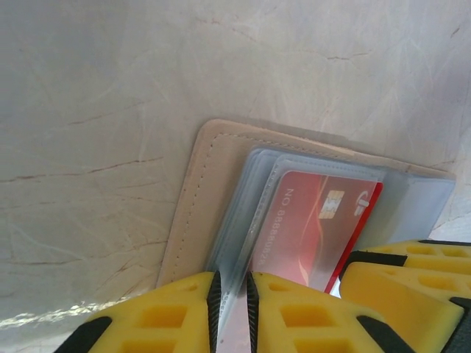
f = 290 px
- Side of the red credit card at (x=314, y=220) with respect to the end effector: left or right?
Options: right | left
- right
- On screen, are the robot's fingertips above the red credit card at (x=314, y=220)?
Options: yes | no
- no
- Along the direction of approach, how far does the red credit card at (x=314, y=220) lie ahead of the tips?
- 0.017 metres
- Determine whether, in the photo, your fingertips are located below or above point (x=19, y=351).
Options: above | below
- above
